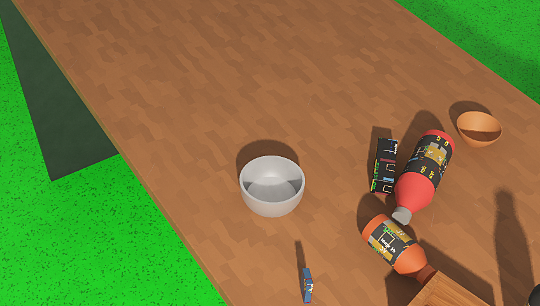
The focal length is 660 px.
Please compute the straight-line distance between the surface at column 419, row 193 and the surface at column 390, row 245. 11.9 cm
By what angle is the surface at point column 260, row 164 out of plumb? 4 degrees
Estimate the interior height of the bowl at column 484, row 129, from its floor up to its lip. 3.2 cm
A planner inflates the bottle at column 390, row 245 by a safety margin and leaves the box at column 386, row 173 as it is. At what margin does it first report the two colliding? 7.5 cm
